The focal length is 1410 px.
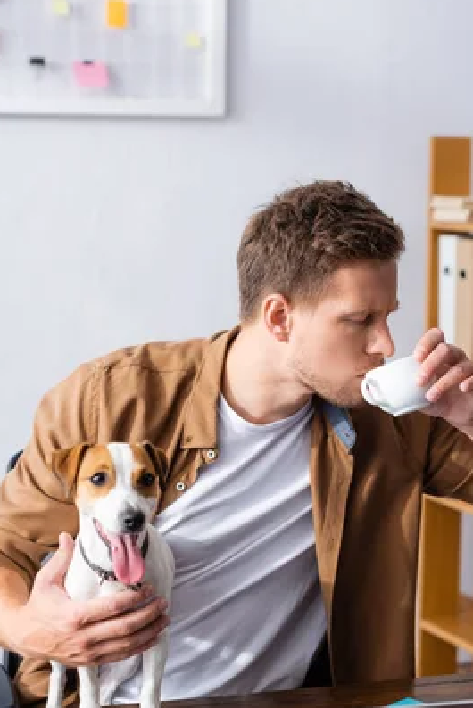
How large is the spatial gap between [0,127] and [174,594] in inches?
69.4

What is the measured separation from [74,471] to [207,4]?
2176mm

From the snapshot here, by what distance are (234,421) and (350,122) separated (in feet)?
6.03

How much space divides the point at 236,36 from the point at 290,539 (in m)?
1.87

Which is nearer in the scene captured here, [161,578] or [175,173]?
[161,578]

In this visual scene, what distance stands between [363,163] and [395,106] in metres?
0.17

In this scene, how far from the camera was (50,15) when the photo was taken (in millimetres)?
3293

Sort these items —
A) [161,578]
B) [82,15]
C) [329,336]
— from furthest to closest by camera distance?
[82,15], [329,336], [161,578]

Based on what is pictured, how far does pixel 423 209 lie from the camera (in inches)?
146

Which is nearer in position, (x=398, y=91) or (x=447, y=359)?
(x=447, y=359)

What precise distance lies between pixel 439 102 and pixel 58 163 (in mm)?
1034

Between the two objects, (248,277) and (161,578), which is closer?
(161,578)

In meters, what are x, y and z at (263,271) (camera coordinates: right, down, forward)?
(0.04, -0.11, 1.94)

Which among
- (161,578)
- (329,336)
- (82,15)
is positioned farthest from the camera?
(82,15)

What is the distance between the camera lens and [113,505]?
1.41 meters

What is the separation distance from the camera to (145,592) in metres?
1.44

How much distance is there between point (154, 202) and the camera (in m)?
3.44

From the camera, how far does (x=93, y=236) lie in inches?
134

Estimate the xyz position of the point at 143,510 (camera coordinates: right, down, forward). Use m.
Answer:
(-0.09, 0.16, 1.42)

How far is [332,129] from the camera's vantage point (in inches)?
141

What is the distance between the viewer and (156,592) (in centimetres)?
149

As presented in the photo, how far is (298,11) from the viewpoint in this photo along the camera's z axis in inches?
139

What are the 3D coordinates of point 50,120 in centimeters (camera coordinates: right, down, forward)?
(-44, -55, 333)
